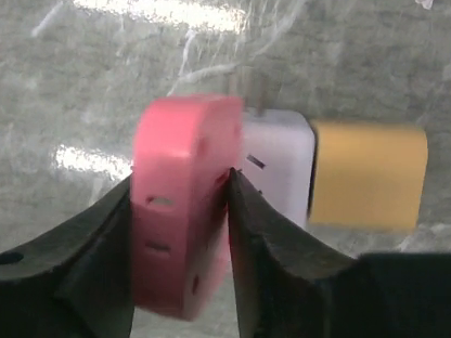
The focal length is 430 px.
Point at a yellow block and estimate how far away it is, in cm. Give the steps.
Location: (370, 168)
Edge pixels: (315, 174), (423, 178)
Size in the image = √((423 - 315)² + (178 - 174)²) = 108 px
Actual size ≈ 4.4 cm
Depth = focal length × actual size / size in the image = 430 × 4.4 / 108 = 17.5 cm
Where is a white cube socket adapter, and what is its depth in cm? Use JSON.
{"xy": [278, 146], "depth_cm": 18.0}
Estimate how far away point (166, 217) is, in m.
0.12
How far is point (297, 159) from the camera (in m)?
0.18
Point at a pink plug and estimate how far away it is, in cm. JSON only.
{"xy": [189, 135], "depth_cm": 11.2}
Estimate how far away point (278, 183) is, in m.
0.18
